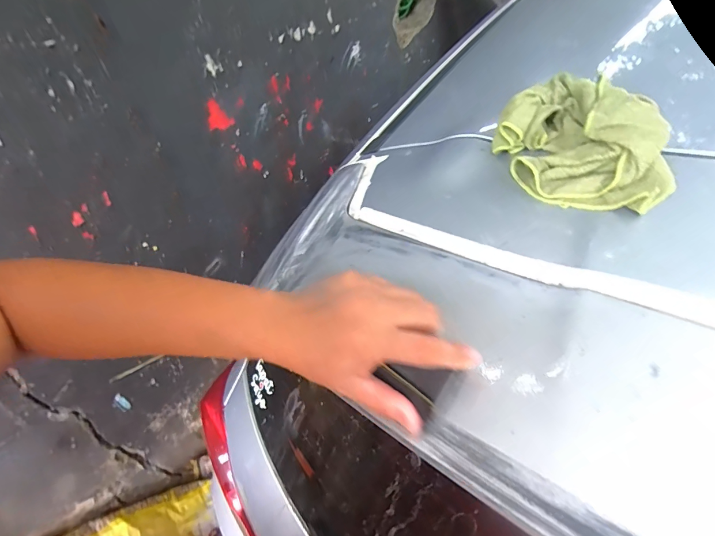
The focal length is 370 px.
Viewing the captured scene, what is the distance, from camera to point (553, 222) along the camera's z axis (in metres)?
0.356

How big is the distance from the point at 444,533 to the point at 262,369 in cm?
39.5

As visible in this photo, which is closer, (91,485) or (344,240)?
(344,240)

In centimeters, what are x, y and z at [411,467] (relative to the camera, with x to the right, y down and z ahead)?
(6.0, 22.3, 41.5)

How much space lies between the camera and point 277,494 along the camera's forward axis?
2.104ft

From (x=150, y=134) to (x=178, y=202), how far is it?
18.7cm

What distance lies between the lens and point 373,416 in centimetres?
28.7

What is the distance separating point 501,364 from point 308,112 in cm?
123.6

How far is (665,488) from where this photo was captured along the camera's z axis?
226 millimetres

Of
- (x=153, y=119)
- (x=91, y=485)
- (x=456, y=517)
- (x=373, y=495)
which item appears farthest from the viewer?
(x=91, y=485)

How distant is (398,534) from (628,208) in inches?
16.44

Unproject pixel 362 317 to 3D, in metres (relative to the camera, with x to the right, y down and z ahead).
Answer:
(0.004, 0.036, 0.270)

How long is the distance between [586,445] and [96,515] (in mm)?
1564

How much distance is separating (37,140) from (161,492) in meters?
1.285

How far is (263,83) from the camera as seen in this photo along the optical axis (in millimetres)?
1118

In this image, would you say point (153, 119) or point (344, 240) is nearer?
point (344, 240)

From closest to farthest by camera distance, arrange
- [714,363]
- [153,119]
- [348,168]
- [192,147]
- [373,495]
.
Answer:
[714,363], [373,495], [348,168], [153,119], [192,147]

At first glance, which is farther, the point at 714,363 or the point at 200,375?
the point at 200,375

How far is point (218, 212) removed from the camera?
1.204 meters

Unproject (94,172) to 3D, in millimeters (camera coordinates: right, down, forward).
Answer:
(-625, -228, 883)

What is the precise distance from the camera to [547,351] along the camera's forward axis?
0.938 ft

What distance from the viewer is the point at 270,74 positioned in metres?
1.118

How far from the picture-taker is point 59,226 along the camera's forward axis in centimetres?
83.9
